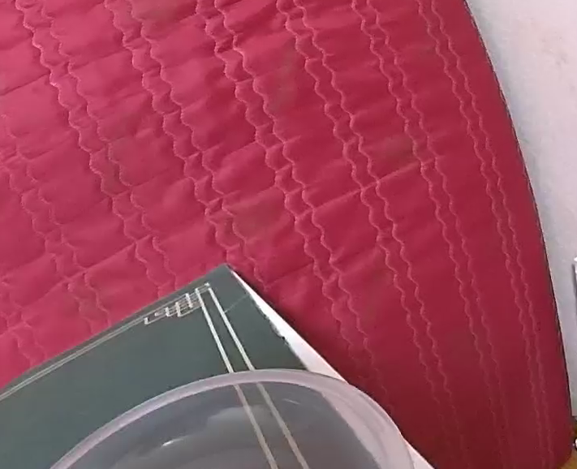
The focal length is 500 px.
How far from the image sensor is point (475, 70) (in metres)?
0.711

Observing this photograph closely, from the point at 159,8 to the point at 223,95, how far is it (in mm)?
147

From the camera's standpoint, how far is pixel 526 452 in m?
0.831

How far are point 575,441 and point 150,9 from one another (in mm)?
1092

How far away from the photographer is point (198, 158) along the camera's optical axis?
24.43 inches

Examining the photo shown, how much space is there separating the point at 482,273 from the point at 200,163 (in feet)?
1.481

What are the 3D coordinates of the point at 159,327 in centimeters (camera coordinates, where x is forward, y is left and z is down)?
(51.5, 13.8, 9.6)

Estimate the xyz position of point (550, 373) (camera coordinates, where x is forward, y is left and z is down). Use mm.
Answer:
(824, -496, 236)

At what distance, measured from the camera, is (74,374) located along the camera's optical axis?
0.490 meters

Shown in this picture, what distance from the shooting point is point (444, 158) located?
0.706m

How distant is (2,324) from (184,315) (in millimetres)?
269

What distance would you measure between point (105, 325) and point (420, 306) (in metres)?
0.443

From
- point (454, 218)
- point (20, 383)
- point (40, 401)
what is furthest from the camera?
point (454, 218)

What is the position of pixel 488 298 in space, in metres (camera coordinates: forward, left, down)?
(0.752, -0.319, 0.090)

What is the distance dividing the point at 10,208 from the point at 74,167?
0.314ft

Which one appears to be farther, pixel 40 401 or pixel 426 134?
pixel 426 134

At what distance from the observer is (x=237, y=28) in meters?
0.612

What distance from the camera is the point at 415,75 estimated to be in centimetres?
68.2

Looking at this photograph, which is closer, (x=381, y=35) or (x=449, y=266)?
(x=381, y=35)

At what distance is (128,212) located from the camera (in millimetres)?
604

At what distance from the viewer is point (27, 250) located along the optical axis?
0.572 m

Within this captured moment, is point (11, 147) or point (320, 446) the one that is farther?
point (11, 147)

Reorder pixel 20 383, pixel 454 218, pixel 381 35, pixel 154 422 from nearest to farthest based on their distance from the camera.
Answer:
pixel 154 422 < pixel 20 383 < pixel 381 35 < pixel 454 218
